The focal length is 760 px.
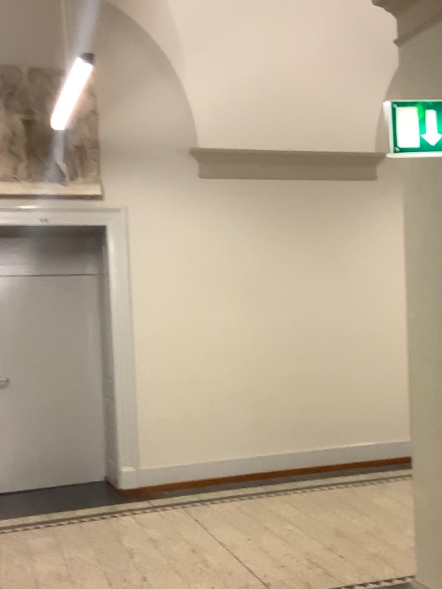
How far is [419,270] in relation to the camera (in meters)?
3.54

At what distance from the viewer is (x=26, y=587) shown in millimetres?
4272

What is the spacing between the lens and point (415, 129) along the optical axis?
9.53 ft

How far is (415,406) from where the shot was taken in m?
3.58

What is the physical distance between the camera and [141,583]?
4.28 meters

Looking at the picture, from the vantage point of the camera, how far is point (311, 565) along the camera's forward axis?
4.45 m

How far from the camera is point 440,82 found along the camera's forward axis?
3.31 metres
